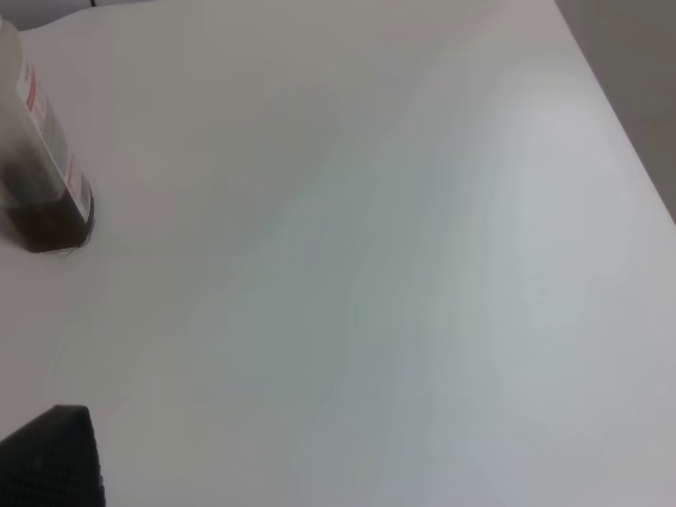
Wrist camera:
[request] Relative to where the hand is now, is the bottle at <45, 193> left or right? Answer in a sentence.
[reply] Aligning the TCP with the bottle at <45, 193> requires a shift to the left.
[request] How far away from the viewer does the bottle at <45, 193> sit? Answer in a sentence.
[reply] In camera coordinates, the bottle at <45, 193> has a depth of 416 millimetres.
